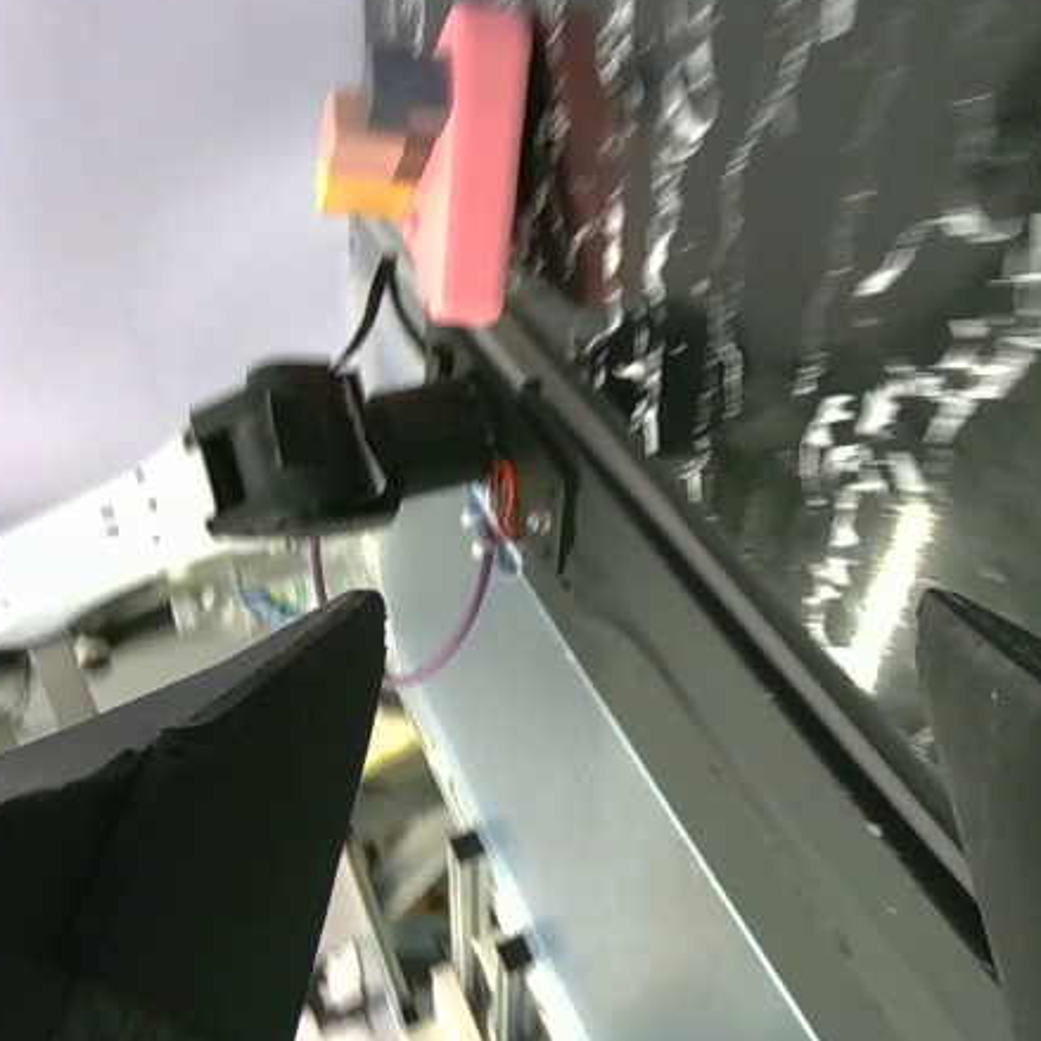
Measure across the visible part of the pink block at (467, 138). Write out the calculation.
Real size ≈ 13.6 cm
Edge pixels: (448, 323), (482, 2)
Apparent size = √((482 − 448)² + (323 − 2)²) = 323 px
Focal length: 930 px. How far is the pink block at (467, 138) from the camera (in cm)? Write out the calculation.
Depth = focal length × real size ÷ apparent size = 930 × 13.6 ÷ 323 = 39.2 cm
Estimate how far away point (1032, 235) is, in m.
0.207
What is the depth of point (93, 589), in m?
0.486
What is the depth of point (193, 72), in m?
0.619
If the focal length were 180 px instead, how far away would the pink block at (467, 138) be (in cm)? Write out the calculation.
Depth = focal length × real size ÷ apparent size = 180 × 13.6 ÷ 323 = 7.6 cm
